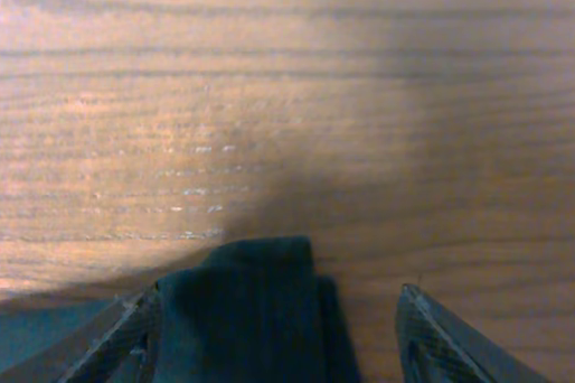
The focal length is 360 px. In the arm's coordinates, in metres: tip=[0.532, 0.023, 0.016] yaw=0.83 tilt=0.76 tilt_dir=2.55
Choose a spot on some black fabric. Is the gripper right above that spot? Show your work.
Black fabric: pixel (254, 326)
Going straight down, the gripper lands at: (288, 310)
Error right in the image ≈ -0.011 m
Error up in the image ≈ -0.004 m
Image right, in the arm's axes = (cos(yaw), sin(yaw)) = (cos(0.83), sin(0.83)) = (0.675, 0.738)
Image up, in the arm's axes = (-sin(yaw), cos(yaw)) = (-0.738, 0.675)
Move = error right × image right + error up × image up = -0.011 × (0.675, 0.738) + (-0.004) × (-0.738, 0.675) = (-0.004, -0.011) m
Goal = tip + move = (0.532, 0.023) + (-0.004, -0.011) = (0.528, 0.012) m
Length of the move = √((-0.004)² + (-0.011)²) = 0.012 m
Lined up (within 0.02 m)? 0.012 < 0.02, so yes
